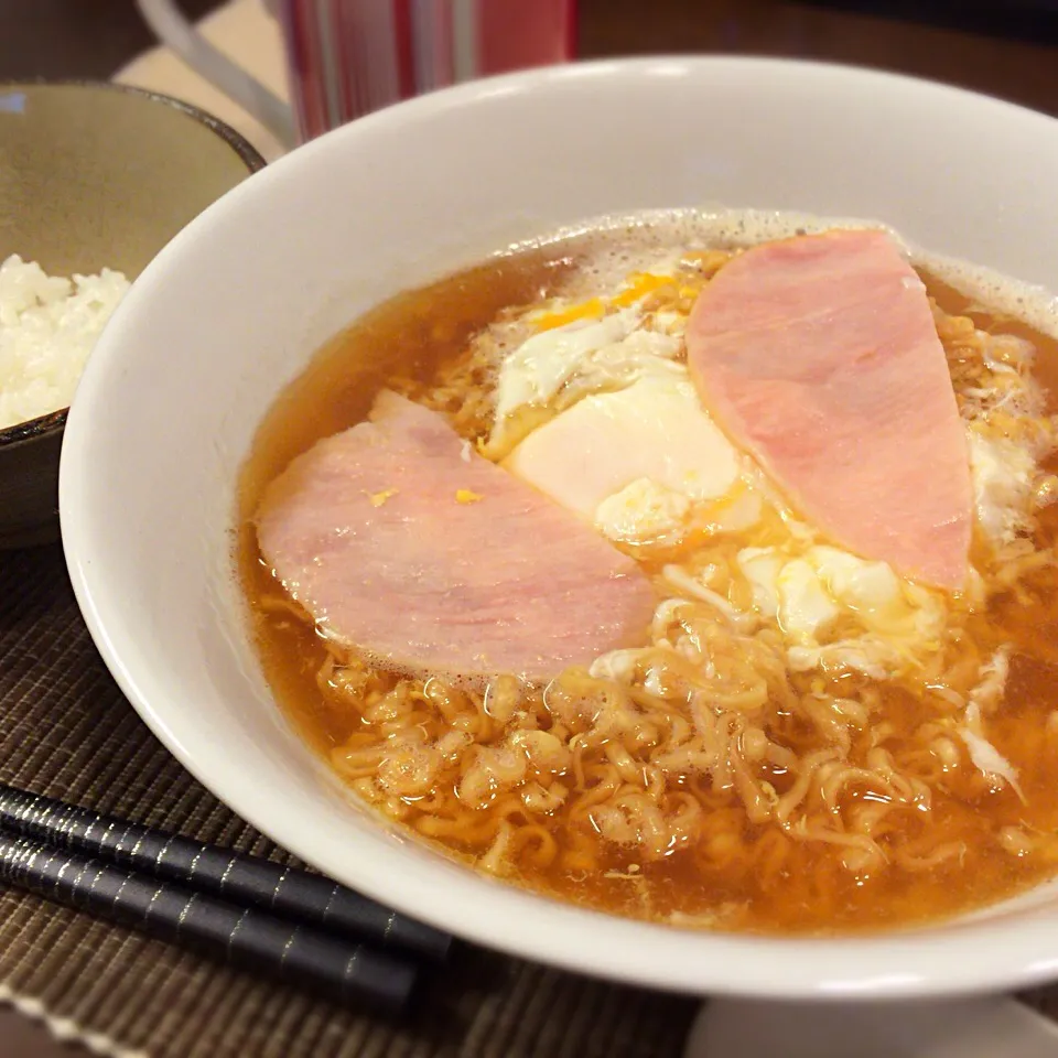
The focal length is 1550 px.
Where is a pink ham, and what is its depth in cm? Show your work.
Location: (442, 554)
Edge pixels: (270, 488), (644, 634)
Apparent size = sqrt((644 - 270)^2 + (634 - 488)^2) = 401 px
Actual size: about 8.3 cm
Depth = focal length * actual size / apparent size = 1550 * 8.3 / 401 = 32.1 cm
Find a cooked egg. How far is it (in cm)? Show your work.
Location: (632, 457)
Edge pixels: (506, 466), (733, 449)
Apparent size = sqrt((733 - 506)^2 + (466 - 449)^2) = 228 px
Actual size: about 4.9 cm
Depth = focal length * actual size / apparent size = 1550 * 4.9 / 228 = 33.3 cm
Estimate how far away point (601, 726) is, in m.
0.294
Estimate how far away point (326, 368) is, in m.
0.360
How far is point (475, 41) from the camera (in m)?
0.431
